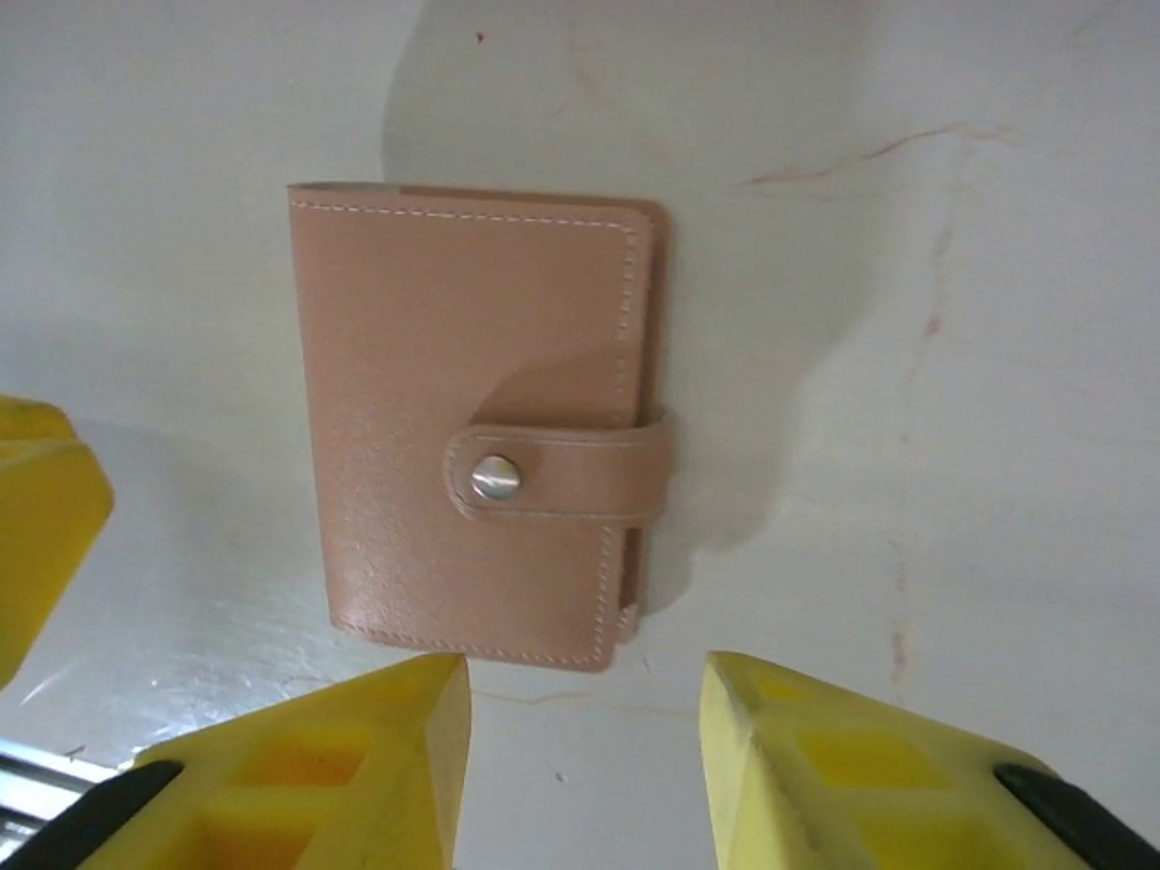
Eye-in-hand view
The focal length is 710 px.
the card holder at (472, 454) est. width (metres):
0.078
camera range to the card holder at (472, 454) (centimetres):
14.4
